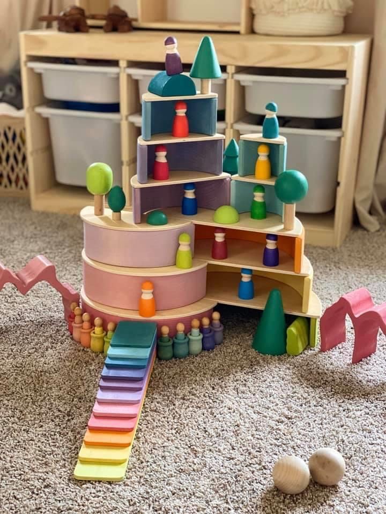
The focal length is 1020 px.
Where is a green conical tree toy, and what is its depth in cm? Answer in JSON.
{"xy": [272, 327], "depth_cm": 172.6}
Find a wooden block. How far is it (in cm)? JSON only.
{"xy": [100, 471], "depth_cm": 143.8}
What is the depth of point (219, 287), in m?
1.84
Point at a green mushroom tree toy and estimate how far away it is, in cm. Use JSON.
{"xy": [290, 194], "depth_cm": 168.4}
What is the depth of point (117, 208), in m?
1.75
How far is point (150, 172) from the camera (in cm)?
179.9
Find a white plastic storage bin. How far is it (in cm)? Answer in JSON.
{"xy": [294, 92], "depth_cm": 217.7}
